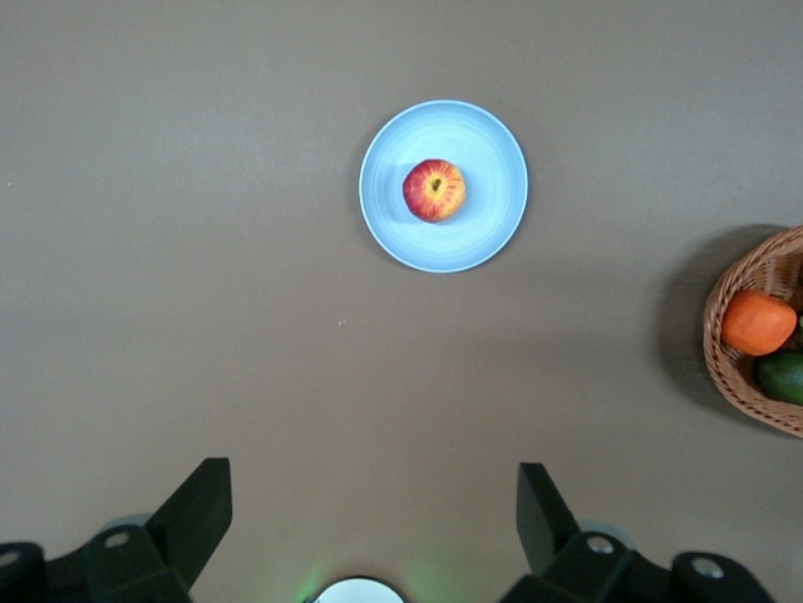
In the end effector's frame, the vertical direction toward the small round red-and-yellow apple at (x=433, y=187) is up.
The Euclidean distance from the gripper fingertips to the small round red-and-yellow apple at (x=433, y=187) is 0.42 m.
